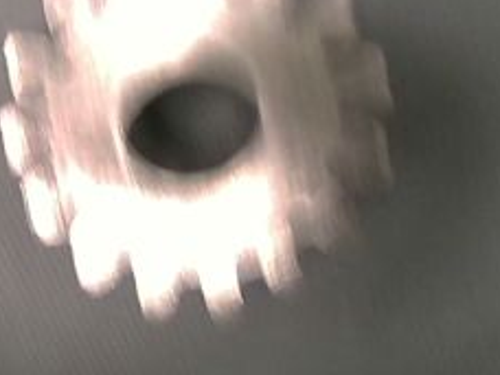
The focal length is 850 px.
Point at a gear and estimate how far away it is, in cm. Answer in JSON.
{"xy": [178, 23], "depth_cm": 10.0}
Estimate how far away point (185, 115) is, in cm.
11.2
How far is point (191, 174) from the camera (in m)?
0.10
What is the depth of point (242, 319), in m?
0.12
